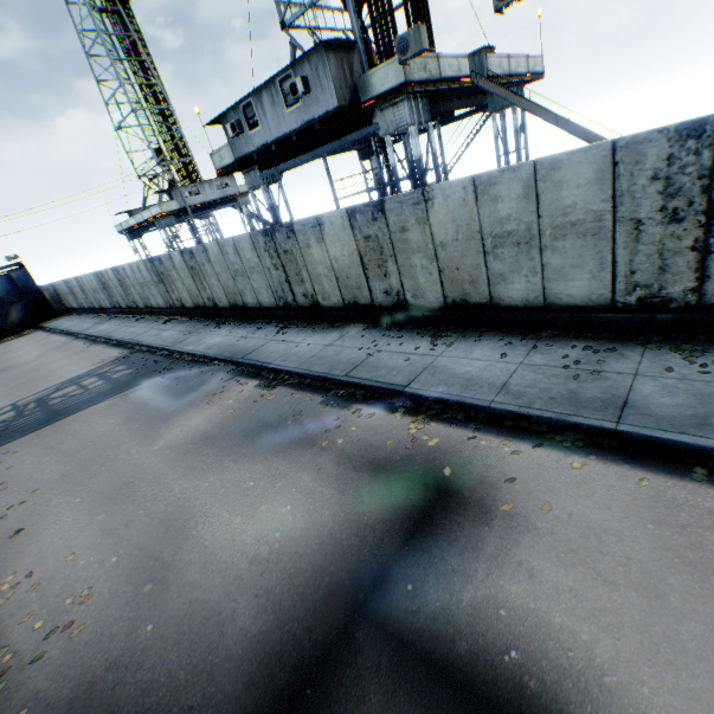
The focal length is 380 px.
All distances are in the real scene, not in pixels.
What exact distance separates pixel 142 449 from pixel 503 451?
815cm

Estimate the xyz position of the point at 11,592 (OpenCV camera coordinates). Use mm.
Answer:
(-5486, 3745, 6030)

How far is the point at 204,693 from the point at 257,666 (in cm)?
58

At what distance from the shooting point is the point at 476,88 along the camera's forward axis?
53.1 feet

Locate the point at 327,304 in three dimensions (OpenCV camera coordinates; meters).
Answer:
(-0.99, -1.74, 12.78)

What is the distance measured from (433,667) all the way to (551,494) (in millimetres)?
2490

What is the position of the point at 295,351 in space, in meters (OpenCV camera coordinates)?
(-1.87, -0.17, 11.58)

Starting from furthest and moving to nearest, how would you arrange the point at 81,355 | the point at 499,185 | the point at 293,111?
1. the point at 81,355
2. the point at 293,111
3. the point at 499,185

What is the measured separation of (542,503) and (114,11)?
56.1 m

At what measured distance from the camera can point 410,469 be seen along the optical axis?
5946 millimetres

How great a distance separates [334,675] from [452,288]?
7868 millimetres

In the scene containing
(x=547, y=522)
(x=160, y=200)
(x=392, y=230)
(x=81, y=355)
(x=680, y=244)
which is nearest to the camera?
(x=547, y=522)

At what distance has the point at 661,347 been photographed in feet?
21.4

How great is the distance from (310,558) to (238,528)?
4.92ft

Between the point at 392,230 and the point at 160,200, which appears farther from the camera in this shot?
the point at 160,200

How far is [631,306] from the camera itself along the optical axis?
7.03 meters

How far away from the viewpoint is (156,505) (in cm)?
700

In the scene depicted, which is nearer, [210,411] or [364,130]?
[210,411]

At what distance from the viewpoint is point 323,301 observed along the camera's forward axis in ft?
42.0

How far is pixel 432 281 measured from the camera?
378 inches

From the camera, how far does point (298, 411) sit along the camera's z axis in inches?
339

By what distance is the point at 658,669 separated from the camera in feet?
10.0

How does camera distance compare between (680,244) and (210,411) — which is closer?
(680,244)
